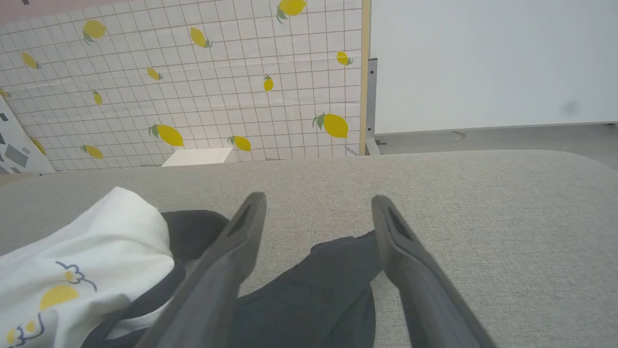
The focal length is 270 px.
**Question:** Need the camera-distance difference: pixel (579, 337) minus pixel (214, 340). Use centimeters. Answer in JSON.
**Answer:** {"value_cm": 11.2}

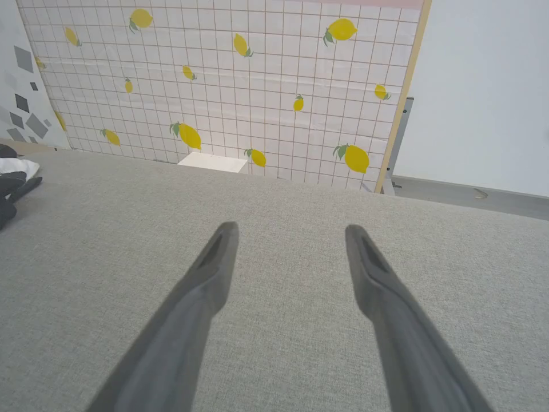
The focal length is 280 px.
**Question:** Need the camera-distance difference: pixel (505, 167) minus pixel (356, 388). Use centimeters. Answer in JSON.
**Answer:** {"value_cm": 76.6}

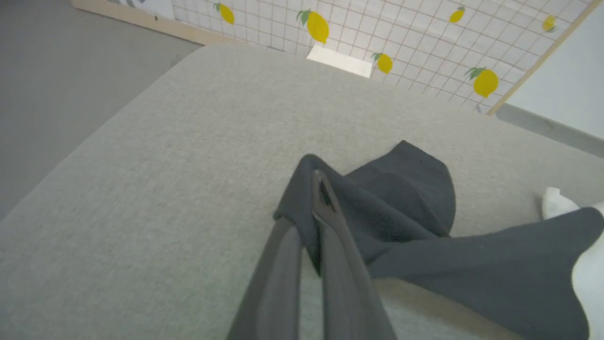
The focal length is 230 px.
**Question:** Need the camera-distance difference: pixel (456, 80) minus pixel (297, 137). Use centimeters. Answer in JSON.
**Answer:** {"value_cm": 51.7}

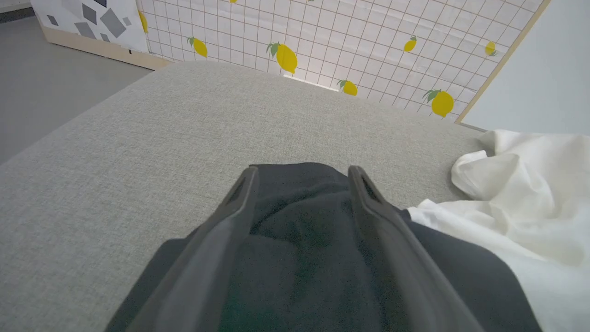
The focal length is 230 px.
**Question:** Need the camera-distance difference: pixel (372, 31) minus pixel (209, 162). Use centimeters. Answer in JSON.
**Answer:** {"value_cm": 51.5}

